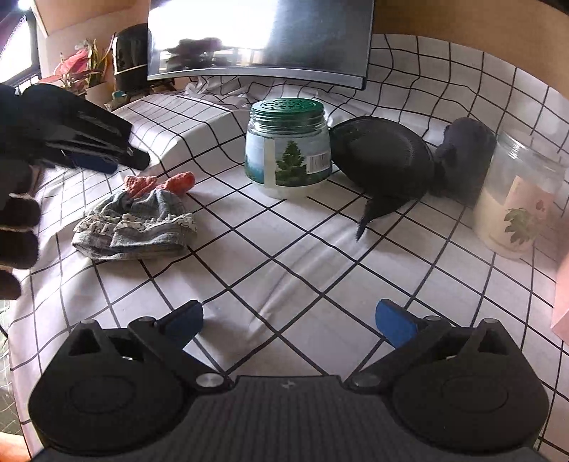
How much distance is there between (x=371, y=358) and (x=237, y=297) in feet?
0.290

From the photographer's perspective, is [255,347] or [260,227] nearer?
[255,347]

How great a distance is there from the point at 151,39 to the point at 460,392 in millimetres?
917

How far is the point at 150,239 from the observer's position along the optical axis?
183 mm

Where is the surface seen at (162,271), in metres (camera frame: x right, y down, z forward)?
(-0.091, 0.022, 0.178)

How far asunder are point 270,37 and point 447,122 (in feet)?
0.892

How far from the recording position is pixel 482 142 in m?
0.186

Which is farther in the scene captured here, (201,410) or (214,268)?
(214,268)

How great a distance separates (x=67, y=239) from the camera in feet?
0.664

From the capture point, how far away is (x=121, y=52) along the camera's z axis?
1.893ft

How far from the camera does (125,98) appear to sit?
72.3 cm

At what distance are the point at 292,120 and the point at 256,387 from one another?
7.60 inches

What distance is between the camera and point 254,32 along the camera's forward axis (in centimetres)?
31.9

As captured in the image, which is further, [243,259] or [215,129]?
[215,129]

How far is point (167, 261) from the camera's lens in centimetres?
18.5

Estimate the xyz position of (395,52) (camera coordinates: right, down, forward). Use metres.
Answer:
(0.155, -0.270, 0.288)

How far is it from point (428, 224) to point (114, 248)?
0.262m

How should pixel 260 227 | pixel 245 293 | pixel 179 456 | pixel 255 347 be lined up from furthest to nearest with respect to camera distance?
1. pixel 260 227
2. pixel 245 293
3. pixel 255 347
4. pixel 179 456

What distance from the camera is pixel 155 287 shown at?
6.58 inches

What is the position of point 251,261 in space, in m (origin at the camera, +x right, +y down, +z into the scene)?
(-0.025, 0.015, 0.185)

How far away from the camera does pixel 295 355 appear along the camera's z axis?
13.2 centimetres

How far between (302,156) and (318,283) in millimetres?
103

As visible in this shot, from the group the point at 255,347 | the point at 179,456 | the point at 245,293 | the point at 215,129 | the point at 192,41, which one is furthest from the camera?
the point at 192,41
